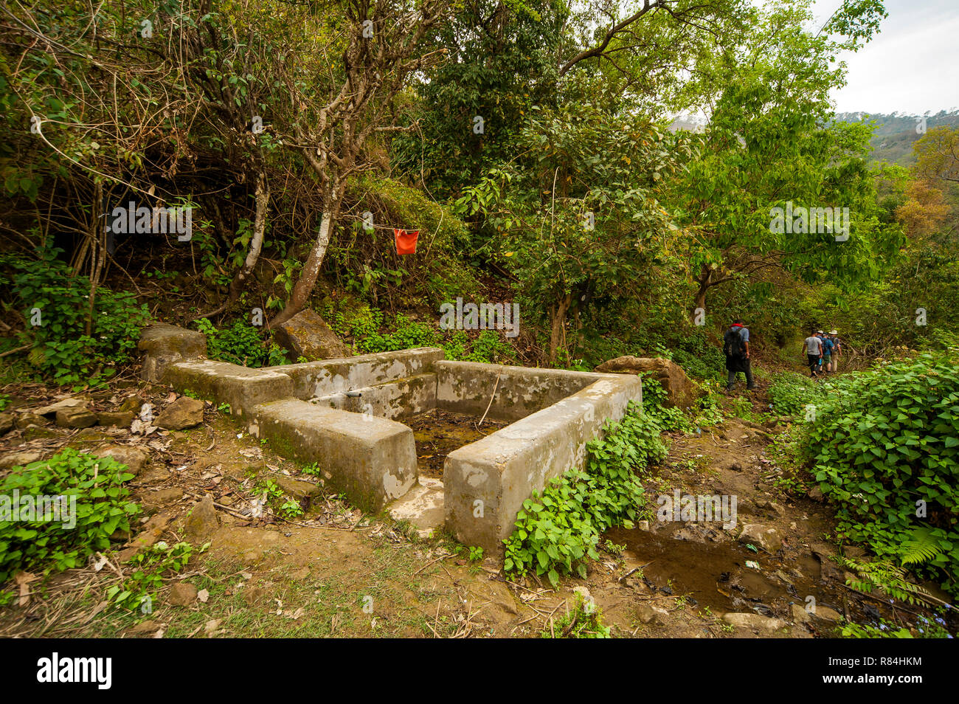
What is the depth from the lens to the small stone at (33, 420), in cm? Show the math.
Opposite edges: (15, 424), (47, 421)
True size parallel to the image plane ~ 25.0 cm
Size in the image = sqrt((47 - 15)**2 + (424 - 421)**2) = 32 px
Focal length ~ 410 px
Depth = focal length * true size / size in the image = 410 * 25.0 / 32 = 320.3 cm
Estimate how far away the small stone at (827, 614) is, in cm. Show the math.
Opposite edges: (815, 610), (842, 618)
True size parallel to the image plane ~ 17.9 cm
Size in the image = sqrt((842 - 815)**2 + (618 - 610)**2) = 28 px
Depth = focal length * true size / size in the image = 410 * 17.9 / 28 = 262.1 cm
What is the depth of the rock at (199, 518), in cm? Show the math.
Opposite edges: (185, 532), (215, 508)
True size parallel to the image plane ~ 23.8 cm
Size in the image = sqrt((215 - 185)**2 + (532 - 508)**2) = 38 px
Depth = focal length * true size / size in the image = 410 * 23.8 / 38 = 256.8 cm
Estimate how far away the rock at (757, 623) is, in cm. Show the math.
Opposite edges: (722, 616), (783, 627)
True size parallel to the image plane ~ 36.4 cm
Size in the image = sqrt((783 - 722)**2 + (627 - 616)**2) = 62 px
Depth = focal length * true size / size in the image = 410 * 36.4 / 62 = 240.7 cm
